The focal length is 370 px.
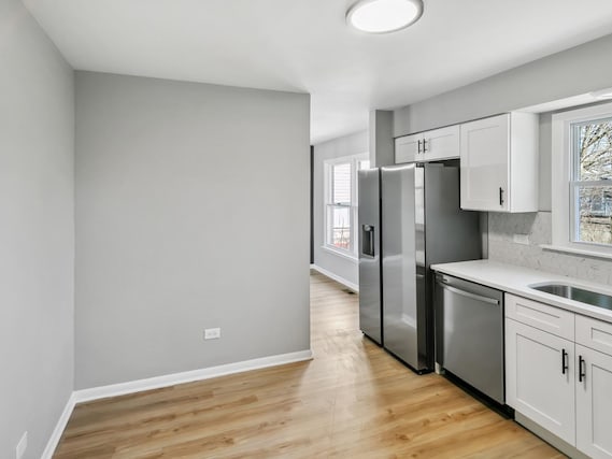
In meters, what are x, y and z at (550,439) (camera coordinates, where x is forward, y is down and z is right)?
(2.31, 1.29, 1.50)

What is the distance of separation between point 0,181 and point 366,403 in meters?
2.60

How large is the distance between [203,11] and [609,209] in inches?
115

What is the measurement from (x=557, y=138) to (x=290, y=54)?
6.79 ft

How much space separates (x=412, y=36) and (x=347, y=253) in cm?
435

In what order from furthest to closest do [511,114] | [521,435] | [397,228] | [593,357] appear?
[397,228] → [511,114] → [521,435] → [593,357]

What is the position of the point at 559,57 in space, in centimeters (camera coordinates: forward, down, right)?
(256, -117, 172)

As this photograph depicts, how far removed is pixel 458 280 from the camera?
292 centimetres

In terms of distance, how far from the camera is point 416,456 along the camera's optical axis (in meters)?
2.21

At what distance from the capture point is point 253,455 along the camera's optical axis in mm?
2226

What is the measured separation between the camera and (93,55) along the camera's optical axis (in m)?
2.51

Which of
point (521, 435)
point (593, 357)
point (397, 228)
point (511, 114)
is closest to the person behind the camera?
point (593, 357)

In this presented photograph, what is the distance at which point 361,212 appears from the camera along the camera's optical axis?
395 centimetres

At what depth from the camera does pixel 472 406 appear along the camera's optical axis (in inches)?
108

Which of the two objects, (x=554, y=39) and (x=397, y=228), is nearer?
(x=554, y=39)

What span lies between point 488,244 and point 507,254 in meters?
0.20

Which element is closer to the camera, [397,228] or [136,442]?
[136,442]

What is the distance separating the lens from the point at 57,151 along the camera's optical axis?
92.8 inches

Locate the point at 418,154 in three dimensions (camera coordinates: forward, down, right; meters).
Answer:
(3.82, -0.76, 1.15)

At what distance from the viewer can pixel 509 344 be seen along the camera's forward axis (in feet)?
8.28

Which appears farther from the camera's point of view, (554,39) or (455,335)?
(455,335)

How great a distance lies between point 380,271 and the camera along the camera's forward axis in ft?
12.1

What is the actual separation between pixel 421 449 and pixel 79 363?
8.22 ft
